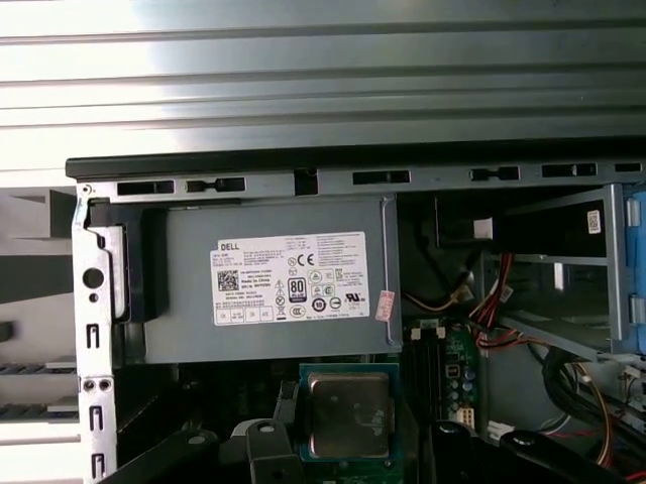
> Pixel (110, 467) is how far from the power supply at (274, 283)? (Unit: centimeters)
It's about 11.2cm.
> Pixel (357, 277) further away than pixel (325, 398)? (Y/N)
Y
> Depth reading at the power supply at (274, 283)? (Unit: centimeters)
It's 19.9cm away.
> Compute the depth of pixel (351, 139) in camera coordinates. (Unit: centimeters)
The depth is 35.9cm.
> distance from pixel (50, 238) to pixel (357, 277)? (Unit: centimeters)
Looks like 26.6cm.
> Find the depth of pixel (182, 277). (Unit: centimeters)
Around 19.7cm.
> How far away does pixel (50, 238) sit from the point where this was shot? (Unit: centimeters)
Somewhere near 31.9cm.
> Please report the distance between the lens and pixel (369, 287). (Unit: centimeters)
About 19.9cm from the camera.
